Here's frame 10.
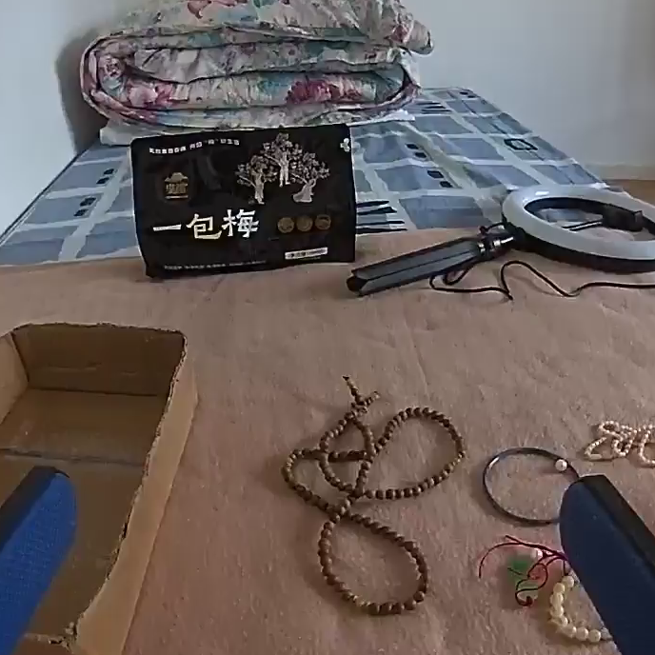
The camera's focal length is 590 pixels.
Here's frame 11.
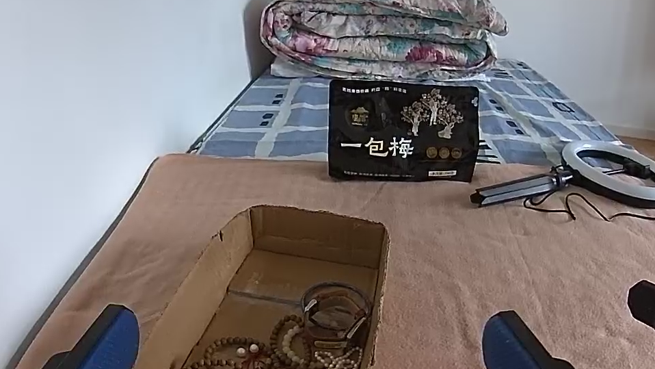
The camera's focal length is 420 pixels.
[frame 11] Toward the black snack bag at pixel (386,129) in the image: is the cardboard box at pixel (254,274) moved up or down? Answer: Up
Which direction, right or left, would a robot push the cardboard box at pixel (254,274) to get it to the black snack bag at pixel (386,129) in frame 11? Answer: Right
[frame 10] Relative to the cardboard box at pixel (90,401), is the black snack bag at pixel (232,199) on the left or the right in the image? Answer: Right
